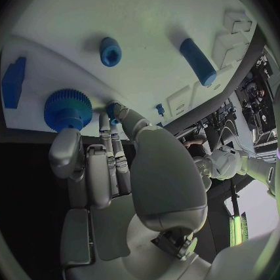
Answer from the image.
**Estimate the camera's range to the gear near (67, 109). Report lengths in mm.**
~73 mm

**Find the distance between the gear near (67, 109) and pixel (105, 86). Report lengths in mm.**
~47 mm

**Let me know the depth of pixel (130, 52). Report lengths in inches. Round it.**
~2 in

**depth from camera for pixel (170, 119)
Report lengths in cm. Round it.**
~29 cm

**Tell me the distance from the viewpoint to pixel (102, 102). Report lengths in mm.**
~110 mm

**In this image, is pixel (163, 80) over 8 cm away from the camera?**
Yes

